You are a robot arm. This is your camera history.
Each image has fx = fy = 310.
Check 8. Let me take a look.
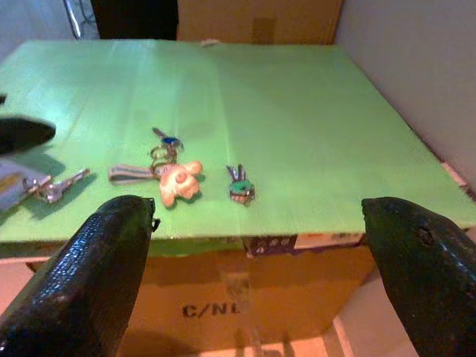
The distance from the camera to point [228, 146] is 348 mm.
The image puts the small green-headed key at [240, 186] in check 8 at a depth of 302 mm.
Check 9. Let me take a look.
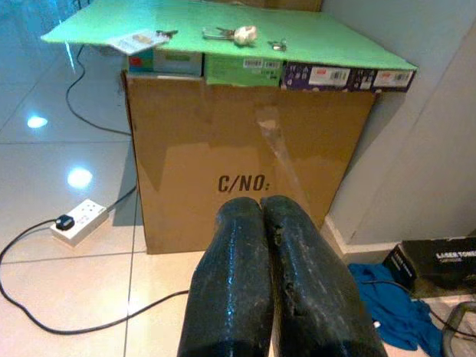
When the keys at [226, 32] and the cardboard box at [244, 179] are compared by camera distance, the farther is the cardboard box.
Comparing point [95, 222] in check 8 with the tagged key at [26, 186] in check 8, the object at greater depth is the tagged key at [26, 186] in check 8.
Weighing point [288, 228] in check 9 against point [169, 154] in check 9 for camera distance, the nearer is point [288, 228] in check 9.
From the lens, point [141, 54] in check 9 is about 489 mm away.
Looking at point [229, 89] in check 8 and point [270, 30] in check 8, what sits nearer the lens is point [229, 89] in check 8.
